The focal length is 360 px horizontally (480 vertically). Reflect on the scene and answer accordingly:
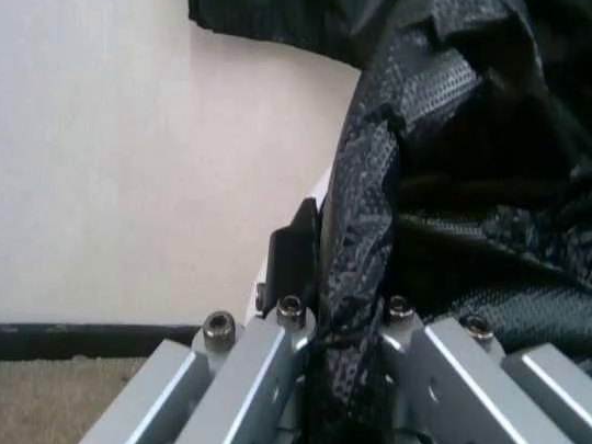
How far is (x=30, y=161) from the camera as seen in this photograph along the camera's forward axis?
406mm

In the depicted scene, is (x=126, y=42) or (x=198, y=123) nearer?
(x=126, y=42)

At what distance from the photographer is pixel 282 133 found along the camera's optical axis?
453mm

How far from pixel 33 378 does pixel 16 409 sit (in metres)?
0.037

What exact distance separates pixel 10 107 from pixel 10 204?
0.314 ft

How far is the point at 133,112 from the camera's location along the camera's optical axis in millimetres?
405

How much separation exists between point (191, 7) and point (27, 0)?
156 millimetres

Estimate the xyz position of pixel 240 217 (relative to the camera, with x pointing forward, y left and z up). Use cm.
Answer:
(49.5, 7.6, 0.4)

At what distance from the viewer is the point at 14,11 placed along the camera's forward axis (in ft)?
1.118

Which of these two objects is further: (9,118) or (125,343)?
(125,343)

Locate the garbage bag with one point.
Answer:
(424,175)

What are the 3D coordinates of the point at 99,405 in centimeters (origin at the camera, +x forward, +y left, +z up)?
(50.7, 28.2, -19.7)

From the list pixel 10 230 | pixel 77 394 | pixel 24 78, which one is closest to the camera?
pixel 24 78

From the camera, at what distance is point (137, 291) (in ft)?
1.691

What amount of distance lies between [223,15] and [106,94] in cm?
14.8

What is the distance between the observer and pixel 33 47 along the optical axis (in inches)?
14.06

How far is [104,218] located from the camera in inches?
17.96

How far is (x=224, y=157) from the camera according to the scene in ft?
1.483
